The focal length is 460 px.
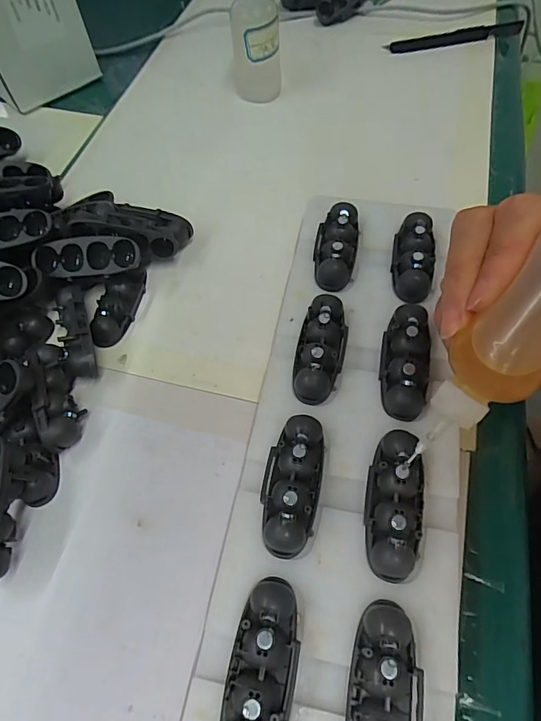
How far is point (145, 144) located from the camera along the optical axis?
37.5cm

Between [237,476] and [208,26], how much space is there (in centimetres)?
45.6

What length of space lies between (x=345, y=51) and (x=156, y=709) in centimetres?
53.6

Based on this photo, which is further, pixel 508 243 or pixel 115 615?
pixel 115 615

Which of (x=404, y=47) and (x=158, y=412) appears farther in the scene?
(x=404, y=47)

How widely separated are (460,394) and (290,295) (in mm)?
122

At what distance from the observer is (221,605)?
19.1cm

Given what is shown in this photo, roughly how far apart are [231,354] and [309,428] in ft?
0.268

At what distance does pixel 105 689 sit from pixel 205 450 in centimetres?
11.0

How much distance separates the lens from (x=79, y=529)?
0.744ft

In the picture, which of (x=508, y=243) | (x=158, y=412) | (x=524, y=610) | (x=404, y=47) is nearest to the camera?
(x=508, y=243)

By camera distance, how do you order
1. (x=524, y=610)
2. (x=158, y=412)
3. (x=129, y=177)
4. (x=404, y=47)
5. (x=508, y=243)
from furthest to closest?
(x=404, y=47)
(x=129, y=177)
(x=158, y=412)
(x=524, y=610)
(x=508, y=243)

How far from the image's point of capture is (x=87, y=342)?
0.846 feet

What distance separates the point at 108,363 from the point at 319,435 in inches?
5.39

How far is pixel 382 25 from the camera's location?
0.460 meters

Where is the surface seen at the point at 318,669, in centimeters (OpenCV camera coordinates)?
(1.9, 12.1, 17.9)

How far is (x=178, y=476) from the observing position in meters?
0.238

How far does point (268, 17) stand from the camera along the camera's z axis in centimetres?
35.1

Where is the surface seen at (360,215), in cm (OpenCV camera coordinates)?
(5.8, -9.2, 29.2)

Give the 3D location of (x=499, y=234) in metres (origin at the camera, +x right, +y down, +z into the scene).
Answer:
(0.088, -0.048, 0.176)

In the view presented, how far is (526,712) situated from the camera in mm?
187

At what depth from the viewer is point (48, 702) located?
191 mm

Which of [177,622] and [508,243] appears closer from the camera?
[508,243]
